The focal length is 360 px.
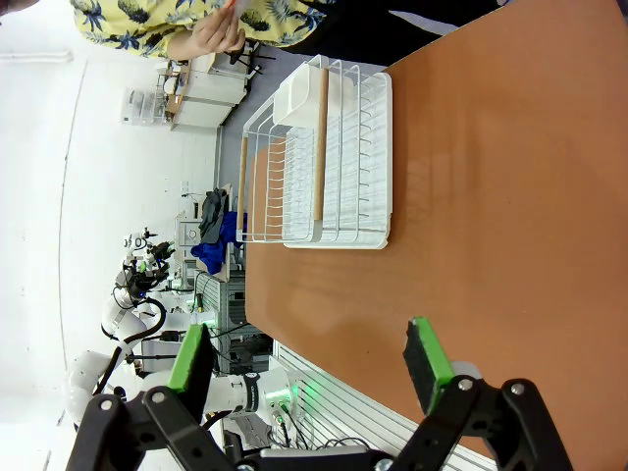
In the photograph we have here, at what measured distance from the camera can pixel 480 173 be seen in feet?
1.349

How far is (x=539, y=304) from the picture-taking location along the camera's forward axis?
13.00 inches

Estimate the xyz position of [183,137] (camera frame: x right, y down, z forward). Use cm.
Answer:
(-208.2, -163.6, 519.4)

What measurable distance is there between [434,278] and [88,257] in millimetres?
5538

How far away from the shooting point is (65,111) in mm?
4206

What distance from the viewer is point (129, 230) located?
16.192 feet

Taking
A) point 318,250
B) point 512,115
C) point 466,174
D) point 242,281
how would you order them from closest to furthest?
point 512,115 → point 466,174 → point 318,250 → point 242,281

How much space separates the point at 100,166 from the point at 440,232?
5493 mm

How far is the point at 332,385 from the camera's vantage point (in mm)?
865

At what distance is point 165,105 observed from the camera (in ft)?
15.832

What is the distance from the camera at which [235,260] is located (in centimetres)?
205.8

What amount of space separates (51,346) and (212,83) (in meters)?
4.698

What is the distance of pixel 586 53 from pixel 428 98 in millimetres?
259

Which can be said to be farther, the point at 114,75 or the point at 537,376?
the point at 114,75

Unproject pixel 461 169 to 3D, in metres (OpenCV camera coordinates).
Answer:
(0.195, -0.096, 0.438)

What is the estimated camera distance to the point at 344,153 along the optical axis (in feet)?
2.283

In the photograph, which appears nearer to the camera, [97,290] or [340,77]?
[340,77]

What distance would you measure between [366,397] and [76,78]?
5896 mm

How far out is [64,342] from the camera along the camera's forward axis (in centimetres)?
447.7

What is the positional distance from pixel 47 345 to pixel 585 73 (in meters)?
6.358

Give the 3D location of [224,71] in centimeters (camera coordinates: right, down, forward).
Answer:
(-116.4, -218.8, 410.8)

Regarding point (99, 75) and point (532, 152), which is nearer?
point (532, 152)

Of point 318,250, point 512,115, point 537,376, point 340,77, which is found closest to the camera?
point 537,376
